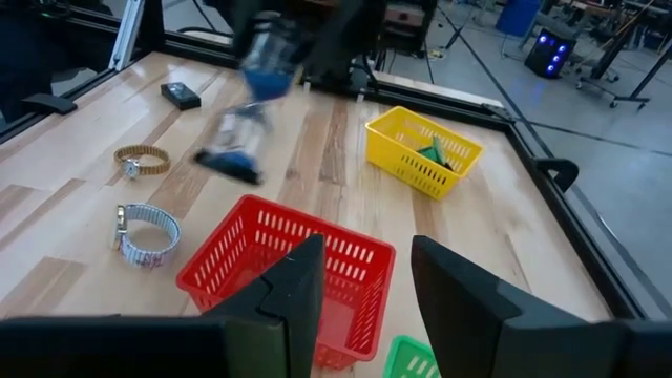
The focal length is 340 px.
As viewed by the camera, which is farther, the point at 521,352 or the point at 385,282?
the point at 385,282

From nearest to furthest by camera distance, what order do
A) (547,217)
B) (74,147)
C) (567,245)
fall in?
(74,147) → (567,245) → (547,217)

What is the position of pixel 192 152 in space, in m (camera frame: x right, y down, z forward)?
(-0.190, -0.051, 0.447)

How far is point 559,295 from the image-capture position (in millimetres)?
388

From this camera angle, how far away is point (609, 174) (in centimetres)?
261.5

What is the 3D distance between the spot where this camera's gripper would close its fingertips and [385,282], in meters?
0.18

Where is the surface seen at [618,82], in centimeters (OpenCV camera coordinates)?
(348.3, -135.6, 418.8)

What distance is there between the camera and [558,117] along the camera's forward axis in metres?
3.28

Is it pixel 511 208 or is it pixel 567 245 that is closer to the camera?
pixel 567 245

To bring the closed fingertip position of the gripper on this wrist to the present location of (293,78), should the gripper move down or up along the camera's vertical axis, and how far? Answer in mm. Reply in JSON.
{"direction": "up", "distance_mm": 90}

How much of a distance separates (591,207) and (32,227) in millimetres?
2719

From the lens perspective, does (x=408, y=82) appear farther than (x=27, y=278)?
Yes

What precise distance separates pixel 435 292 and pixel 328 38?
0.18m

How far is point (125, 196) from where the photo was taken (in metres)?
0.37

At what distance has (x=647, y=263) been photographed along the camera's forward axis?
1885 mm

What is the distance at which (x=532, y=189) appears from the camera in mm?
557

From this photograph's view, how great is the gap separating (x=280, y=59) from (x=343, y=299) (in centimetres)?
22.3

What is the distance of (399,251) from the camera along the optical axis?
0.39 meters

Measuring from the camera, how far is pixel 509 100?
3330 millimetres

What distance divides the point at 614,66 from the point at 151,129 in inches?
232.33

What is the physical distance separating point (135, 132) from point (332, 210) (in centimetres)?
28.3

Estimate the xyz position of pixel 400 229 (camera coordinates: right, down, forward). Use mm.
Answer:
(77, 46, 419)

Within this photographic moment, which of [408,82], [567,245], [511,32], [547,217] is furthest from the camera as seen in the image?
[511,32]

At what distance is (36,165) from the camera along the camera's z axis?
373mm

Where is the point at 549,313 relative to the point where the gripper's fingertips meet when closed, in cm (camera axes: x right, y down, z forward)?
(2.7, 0.3, -4.9)

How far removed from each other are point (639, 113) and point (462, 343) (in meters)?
5.17

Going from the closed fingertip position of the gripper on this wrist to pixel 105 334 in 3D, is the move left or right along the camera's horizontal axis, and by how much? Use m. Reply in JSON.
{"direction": "left", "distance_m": 0.035}
